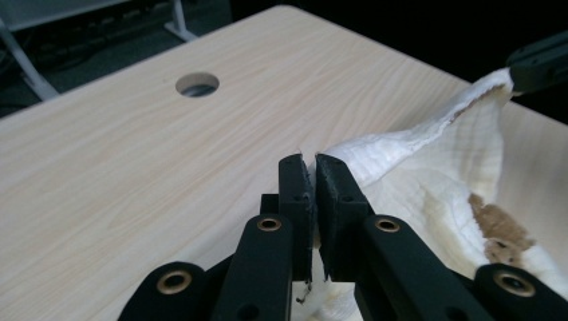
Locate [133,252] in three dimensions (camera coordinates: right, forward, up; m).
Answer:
(-0.108, 0.207, -0.066)

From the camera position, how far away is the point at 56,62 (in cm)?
144.3

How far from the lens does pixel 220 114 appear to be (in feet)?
1.007

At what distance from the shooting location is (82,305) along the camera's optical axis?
0.184m

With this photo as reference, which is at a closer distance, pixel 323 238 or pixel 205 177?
pixel 323 238

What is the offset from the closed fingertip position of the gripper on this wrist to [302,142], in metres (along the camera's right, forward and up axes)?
(0.008, 0.174, 0.026)

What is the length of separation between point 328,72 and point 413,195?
20.2 centimetres

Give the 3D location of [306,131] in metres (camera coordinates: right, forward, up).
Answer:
(0.022, 0.298, 0.030)

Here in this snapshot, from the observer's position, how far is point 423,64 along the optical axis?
39.6cm

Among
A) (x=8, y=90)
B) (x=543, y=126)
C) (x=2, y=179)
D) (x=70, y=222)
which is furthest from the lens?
(x=8, y=90)

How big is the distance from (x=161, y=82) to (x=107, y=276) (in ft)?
0.727

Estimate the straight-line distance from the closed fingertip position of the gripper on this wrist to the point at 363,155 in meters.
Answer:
0.048

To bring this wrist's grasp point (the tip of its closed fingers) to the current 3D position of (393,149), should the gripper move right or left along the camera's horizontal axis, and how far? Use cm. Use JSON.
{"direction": "right", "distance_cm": 4.9}

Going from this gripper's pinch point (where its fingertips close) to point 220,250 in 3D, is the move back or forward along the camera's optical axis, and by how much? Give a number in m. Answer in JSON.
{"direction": "forward", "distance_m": 0.099}

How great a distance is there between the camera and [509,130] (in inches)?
12.68

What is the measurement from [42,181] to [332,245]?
268 millimetres

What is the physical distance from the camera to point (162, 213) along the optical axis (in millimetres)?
229

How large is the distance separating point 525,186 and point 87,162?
40.2 cm

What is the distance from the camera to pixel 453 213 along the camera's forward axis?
224 millimetres

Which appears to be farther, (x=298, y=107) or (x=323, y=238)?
(x=298, y=107)

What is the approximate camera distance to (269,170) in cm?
26.3

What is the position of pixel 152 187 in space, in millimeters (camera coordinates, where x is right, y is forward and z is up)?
(-111, 243, -23)

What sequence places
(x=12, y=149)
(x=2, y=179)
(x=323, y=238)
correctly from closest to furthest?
1. (x=323, y=238)
2. (x=2, y=179)
3. (x=12, y=149)

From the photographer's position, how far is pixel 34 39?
1.467 m

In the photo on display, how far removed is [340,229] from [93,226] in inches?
8.43

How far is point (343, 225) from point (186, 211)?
18.1 cm

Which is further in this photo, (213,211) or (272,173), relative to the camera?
(272,173)
